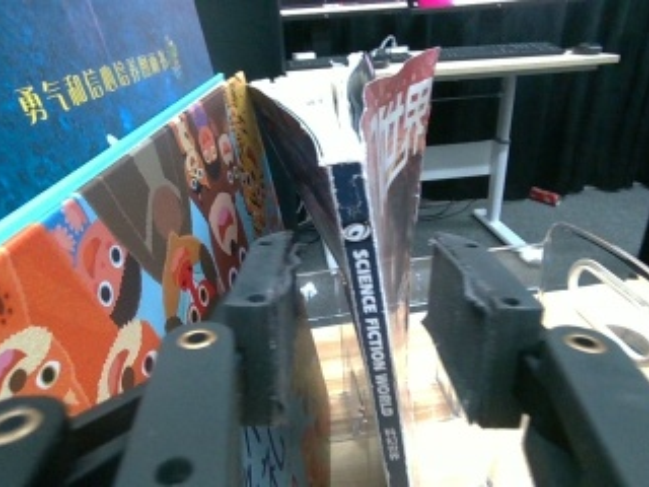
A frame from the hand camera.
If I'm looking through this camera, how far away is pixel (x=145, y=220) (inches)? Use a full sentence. Relative to the camera, pixel (x=145, y=220) sits at a depth of 4.6 inches.
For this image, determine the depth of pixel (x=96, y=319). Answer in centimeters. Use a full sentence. Pixel (x=96, y=319) lies at roughly 9.1 centimeters from the camera.
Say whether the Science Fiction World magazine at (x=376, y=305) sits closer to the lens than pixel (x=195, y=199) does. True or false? true
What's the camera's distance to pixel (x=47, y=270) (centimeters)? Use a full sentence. Measured from the camera, pixel (x=47, y=270) is 8.0 centimeters away.
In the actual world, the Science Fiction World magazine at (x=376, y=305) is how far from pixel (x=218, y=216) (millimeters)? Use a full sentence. The Euclidean distance from the Science Fiction World magazine at (x=376, y=305) to pixel (x=218, y=216) measures 93 millimeters.
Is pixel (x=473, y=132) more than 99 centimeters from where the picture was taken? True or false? true
